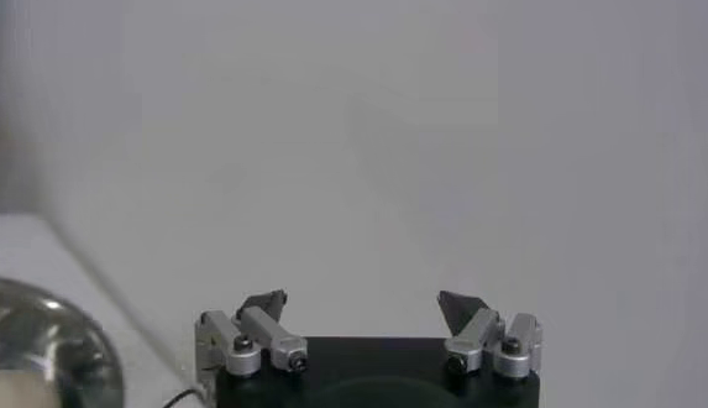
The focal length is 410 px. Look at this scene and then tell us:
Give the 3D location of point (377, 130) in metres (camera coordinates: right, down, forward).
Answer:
(0.024, -0.076, 0.423)

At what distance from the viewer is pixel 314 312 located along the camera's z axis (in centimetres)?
48.4

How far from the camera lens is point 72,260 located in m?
0.734

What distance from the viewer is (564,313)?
34.7 centimetres

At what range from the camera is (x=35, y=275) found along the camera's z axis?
0.665 meters

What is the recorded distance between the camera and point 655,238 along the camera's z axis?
0.310 meters

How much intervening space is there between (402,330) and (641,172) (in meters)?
0.258

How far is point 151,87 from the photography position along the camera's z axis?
632mm

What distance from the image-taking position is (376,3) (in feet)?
1.341

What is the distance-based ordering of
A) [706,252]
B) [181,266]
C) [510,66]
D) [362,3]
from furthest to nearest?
[181,266] → [362,3] → [510,66] → [706,252]

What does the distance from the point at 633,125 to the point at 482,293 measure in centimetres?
18.5

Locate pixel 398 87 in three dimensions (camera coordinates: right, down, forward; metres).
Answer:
(0.044, -0.117, 0.406)

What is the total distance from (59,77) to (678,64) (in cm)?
96.7

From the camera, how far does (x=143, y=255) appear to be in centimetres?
65.9

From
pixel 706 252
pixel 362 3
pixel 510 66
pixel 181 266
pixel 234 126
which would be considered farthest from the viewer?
pixel 181 266

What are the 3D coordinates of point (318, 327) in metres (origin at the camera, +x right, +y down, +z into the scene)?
(-0.043, 0.147, 0.483)

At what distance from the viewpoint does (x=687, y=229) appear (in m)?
0.300

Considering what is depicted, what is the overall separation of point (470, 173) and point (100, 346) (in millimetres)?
357

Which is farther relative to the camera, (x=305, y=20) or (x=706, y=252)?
(x=305, y=20)

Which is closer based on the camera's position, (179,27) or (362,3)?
(362,3)

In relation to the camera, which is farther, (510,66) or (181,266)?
(181,266)

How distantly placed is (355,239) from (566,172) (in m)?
0.217

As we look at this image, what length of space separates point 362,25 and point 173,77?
335mm
